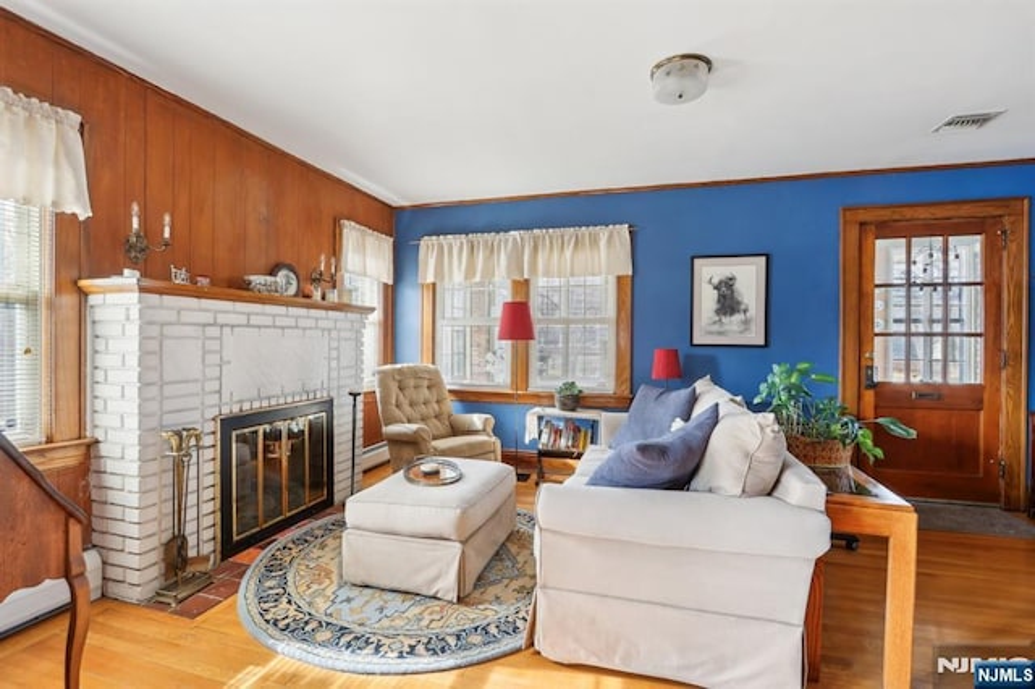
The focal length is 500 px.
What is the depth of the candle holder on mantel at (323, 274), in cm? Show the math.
Opposite edges: (324, 254), (324, 300)
Actual size ≈ 35.4 cm
Apparent size = 300 − 254 = 46 px
Distance = focal length × actual size ÷ apparent size = 500 × 35.4 ÷ 46 = 384.8 cm
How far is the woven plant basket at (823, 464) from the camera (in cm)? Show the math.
Opposite edges: (787, 447), (854, 447)
Actual size ≈ 24.7 cm
Apparent size = 854 − 787 = 67 px
Distance = focal length × actual size ÷ apparent size = 500 × 24.7 ÷ 67 = 184.3 cm
